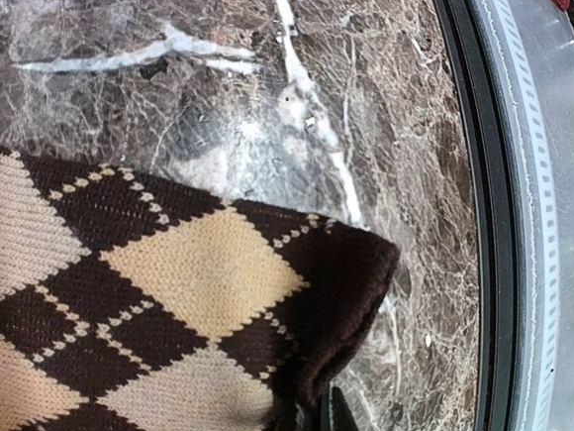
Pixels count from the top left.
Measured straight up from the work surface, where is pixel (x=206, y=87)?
Its height is 0 cm.
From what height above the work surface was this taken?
It's 9 cm up.
